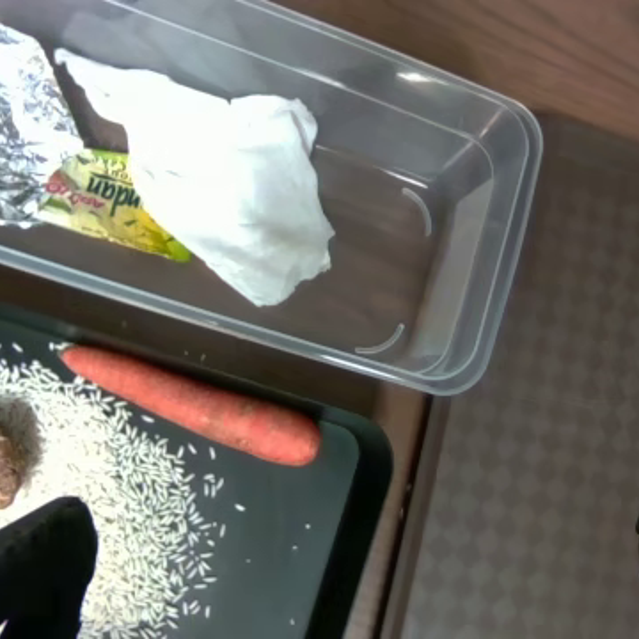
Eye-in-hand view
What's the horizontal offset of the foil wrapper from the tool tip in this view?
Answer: left 18.0 cm
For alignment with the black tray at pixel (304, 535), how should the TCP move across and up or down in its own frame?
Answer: left 3.5 cm, then down 16.5 cm
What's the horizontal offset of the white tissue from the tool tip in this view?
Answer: left 7.5 cm
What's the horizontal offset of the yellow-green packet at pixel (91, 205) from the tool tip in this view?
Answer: left 14.1 cm
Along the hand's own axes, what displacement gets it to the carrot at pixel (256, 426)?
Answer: left 5.5 cm, then down 10.0 cm, then forward 16.1 cm
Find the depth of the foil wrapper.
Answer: roughly 28.2 cm
